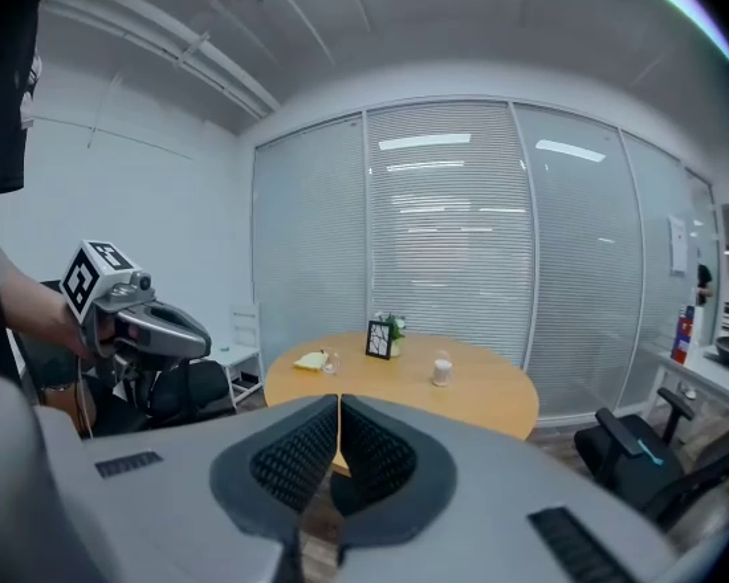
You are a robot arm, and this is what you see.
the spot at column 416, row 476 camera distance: 42 mm.
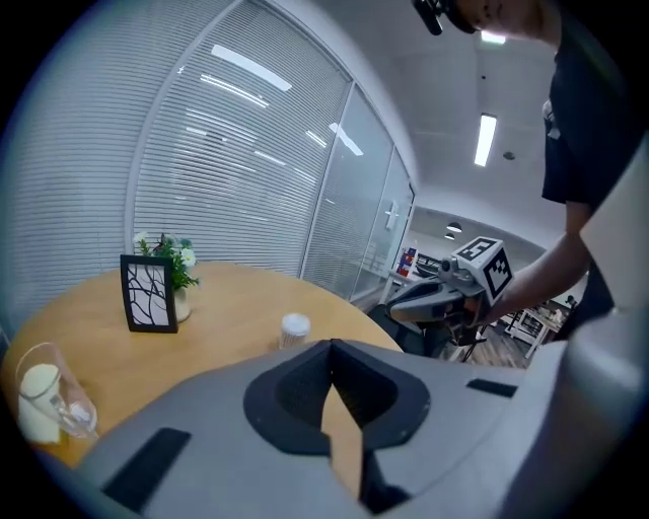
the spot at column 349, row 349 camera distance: 95 mm.
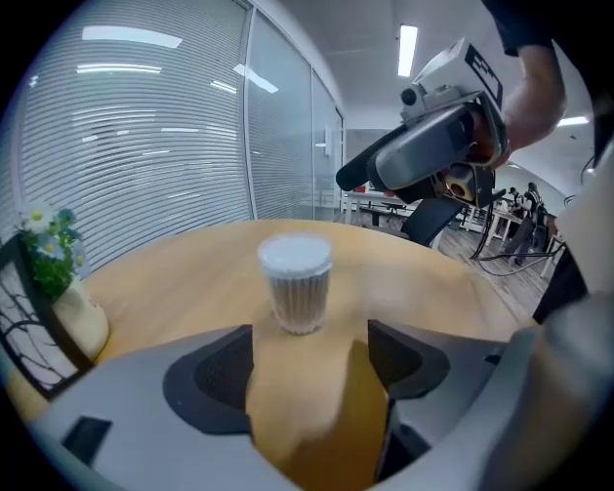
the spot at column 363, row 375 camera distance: 89 mm.
